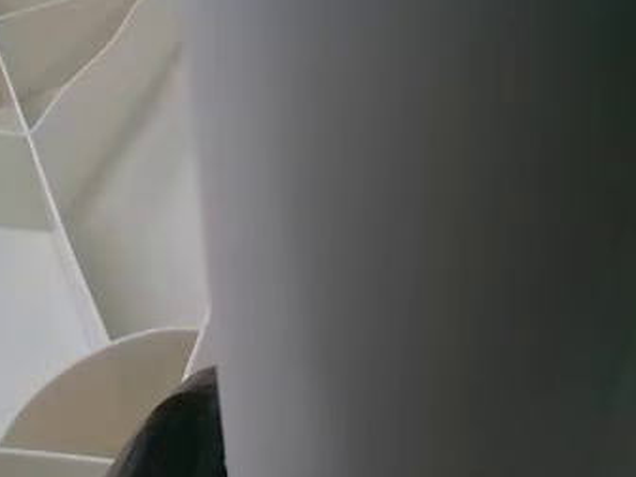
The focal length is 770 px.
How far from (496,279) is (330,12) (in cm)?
1.8

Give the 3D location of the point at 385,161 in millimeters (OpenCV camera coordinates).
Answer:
(4, -4, 44)

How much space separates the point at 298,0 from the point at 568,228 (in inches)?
0.77

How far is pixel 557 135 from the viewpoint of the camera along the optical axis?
0.041 metres

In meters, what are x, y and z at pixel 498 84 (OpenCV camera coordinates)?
(0.010, -0.008, 0.041)

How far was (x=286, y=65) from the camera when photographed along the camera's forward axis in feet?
0.144

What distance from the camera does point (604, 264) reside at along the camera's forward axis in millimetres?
44

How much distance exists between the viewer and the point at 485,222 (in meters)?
0.044

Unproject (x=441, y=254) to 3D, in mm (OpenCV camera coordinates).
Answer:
(7, 1, 45)

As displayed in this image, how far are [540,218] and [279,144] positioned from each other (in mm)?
16

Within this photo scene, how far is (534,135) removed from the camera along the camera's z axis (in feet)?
0.135

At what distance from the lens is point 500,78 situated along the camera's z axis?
0.041m

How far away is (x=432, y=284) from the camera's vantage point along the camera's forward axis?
1.81 inches

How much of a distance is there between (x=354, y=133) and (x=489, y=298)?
0.50 inches

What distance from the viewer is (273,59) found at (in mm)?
44

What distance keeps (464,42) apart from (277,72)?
0.035 ft

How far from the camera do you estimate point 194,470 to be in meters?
0.062
